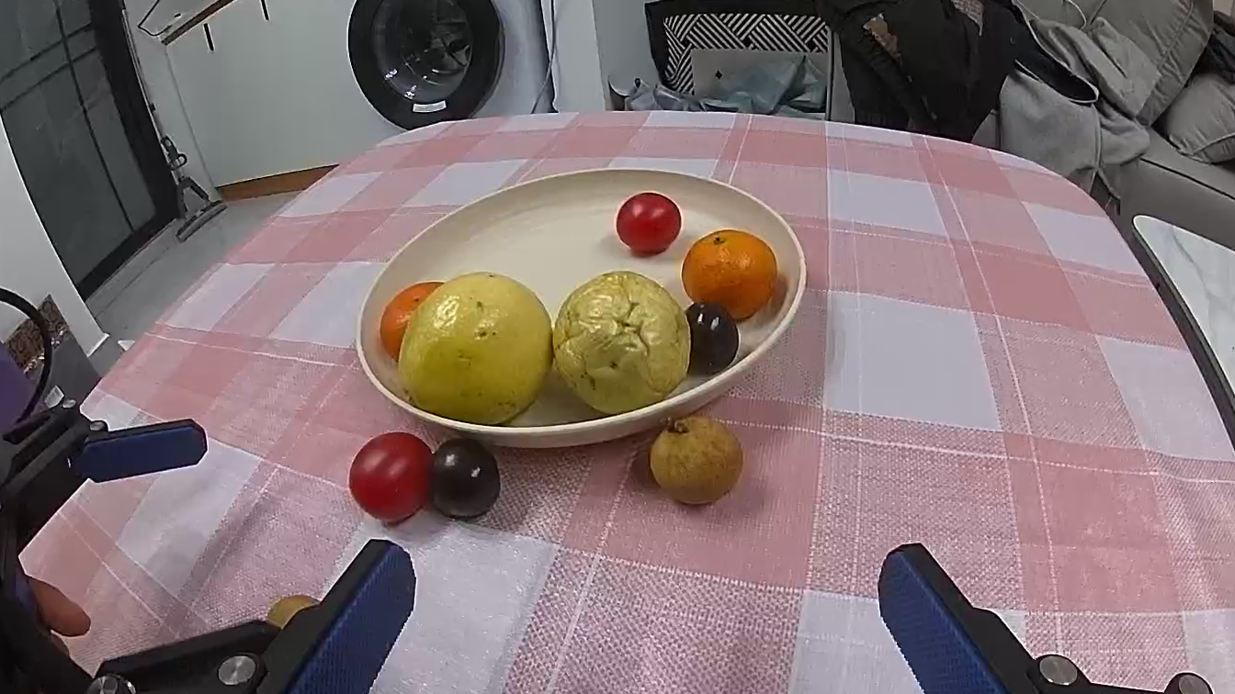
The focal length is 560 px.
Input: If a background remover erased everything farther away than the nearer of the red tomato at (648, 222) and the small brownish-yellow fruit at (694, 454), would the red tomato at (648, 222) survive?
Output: no
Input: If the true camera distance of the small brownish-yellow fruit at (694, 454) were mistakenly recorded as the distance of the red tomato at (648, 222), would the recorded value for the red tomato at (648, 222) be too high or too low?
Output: too low
